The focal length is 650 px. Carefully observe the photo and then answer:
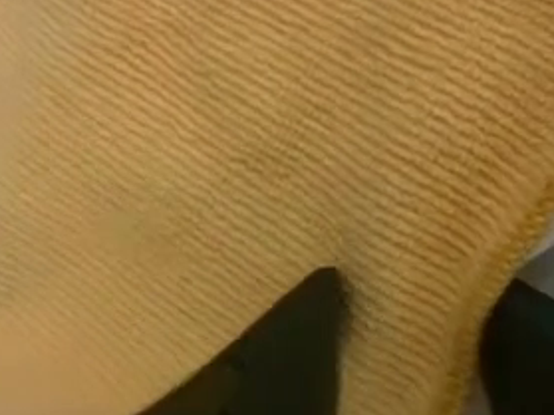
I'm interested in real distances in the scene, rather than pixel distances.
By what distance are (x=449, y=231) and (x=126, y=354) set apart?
0.223ft

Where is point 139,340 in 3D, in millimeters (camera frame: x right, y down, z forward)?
(-26, 25, 130)

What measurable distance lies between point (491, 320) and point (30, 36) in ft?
0.35

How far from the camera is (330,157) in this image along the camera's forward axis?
11.1cm

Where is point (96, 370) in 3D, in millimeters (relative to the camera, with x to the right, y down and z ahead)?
(-35, 32, 135)

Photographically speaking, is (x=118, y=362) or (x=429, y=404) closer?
(x=429, y=404)

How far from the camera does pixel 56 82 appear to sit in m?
0.13

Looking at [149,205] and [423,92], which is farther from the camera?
[149,205]

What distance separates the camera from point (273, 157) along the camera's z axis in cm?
11.6

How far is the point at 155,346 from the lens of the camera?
0.422 ft

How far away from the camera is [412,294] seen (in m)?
0.11

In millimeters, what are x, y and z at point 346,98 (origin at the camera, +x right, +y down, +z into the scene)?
(12, -19, 109)

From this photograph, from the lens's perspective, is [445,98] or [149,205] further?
[149,205]

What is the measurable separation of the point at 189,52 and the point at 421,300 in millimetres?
61

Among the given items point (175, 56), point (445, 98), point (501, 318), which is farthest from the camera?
point (175, 56)

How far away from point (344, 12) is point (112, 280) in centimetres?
6.8

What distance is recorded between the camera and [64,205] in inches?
5.32

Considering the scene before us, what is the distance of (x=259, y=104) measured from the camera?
0.382 ft

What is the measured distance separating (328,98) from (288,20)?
15 mm

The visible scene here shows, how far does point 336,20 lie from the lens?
4.30 inches

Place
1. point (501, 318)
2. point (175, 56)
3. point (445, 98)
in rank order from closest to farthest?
point (501, 318), point (445, 98), point (175, 56)

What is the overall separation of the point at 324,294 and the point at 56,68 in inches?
2.92

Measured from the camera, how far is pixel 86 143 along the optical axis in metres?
0.13
